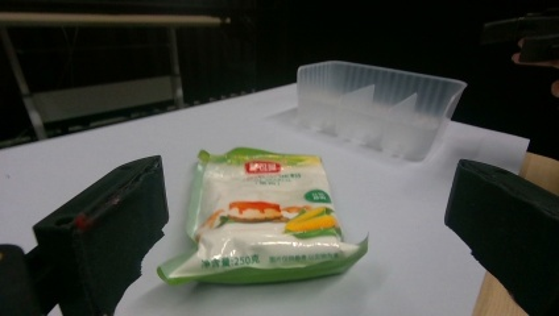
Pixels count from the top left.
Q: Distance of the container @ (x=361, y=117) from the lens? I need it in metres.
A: 0.415 metres
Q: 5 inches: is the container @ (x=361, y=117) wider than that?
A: Yes
